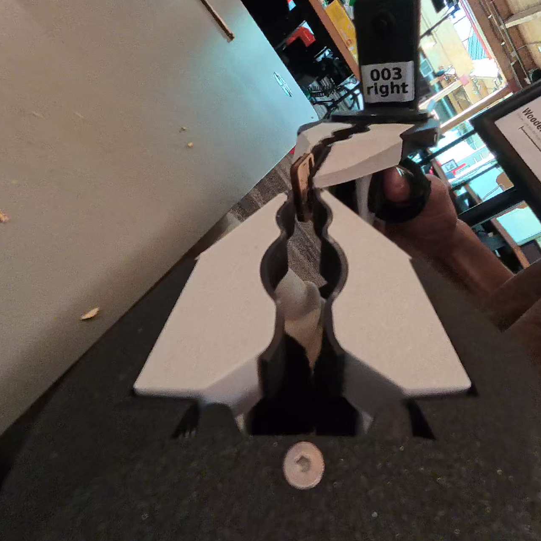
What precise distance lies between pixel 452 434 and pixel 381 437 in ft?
0.04

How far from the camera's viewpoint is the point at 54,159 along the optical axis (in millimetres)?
119

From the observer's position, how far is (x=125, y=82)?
0.16m

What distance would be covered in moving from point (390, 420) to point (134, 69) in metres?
0.20

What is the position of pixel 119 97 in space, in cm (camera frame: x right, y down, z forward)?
(-6.8, -8.1, 15.6)

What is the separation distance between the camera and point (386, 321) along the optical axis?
7.7 cm

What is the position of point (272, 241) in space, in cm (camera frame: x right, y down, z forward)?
(0.2, -1.0, 10.3)

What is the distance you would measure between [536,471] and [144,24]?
264 mm

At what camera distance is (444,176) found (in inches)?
122.02

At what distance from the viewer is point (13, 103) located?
11.6cm

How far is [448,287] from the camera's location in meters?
0.08

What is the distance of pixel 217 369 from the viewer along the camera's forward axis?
7.2 cm

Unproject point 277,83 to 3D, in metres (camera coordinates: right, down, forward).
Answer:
(0.010, -0.221, 0.375)

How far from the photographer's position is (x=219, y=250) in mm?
101

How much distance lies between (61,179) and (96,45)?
0.290 feet

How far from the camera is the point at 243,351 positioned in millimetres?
74
